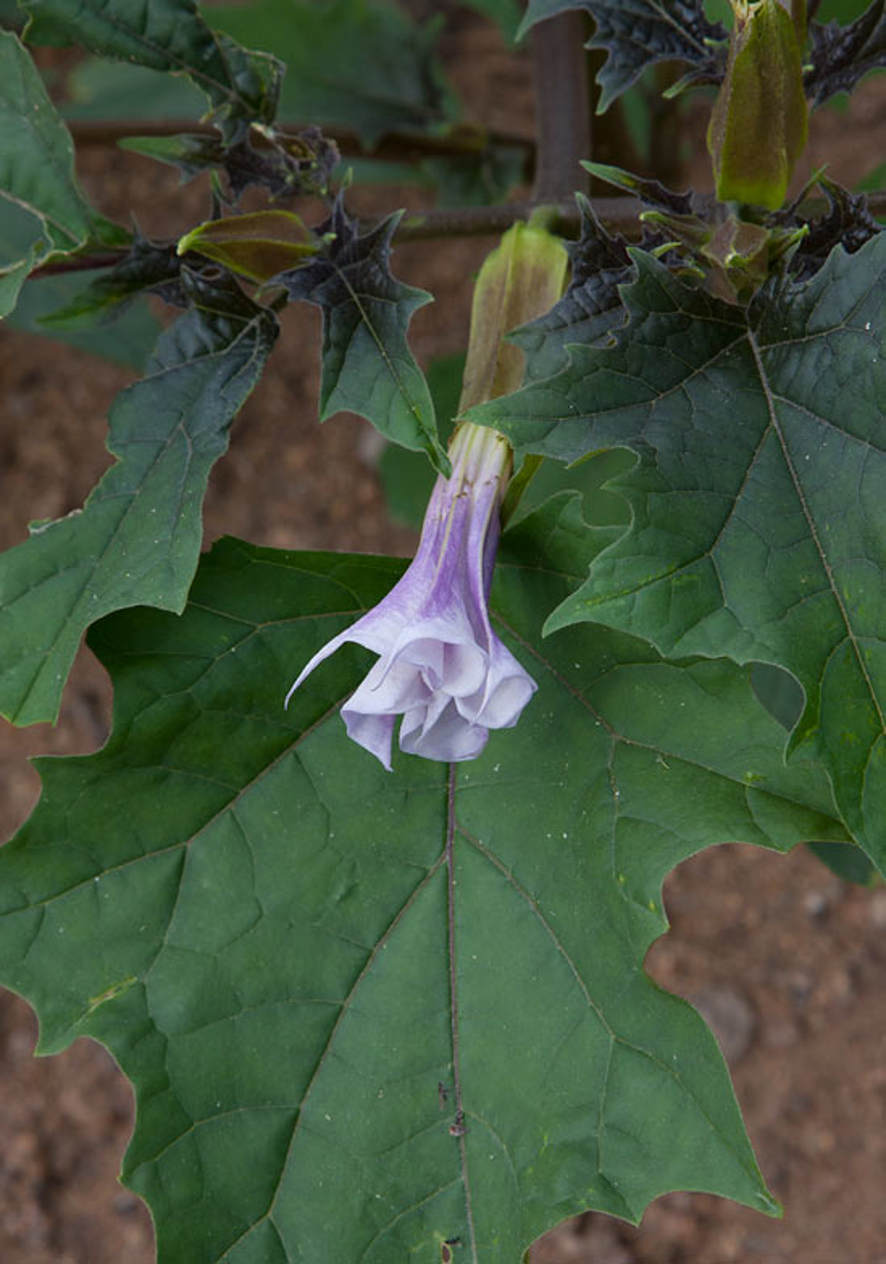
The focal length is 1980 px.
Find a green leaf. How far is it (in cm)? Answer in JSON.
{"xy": [368, 334], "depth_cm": 28.1}
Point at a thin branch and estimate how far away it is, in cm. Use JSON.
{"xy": [342, 138], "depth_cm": 41.6}
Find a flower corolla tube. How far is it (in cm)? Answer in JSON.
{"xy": [441, 623], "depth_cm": 26.2}
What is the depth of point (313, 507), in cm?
54.0
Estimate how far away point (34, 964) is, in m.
0.288
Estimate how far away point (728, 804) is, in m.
0.280
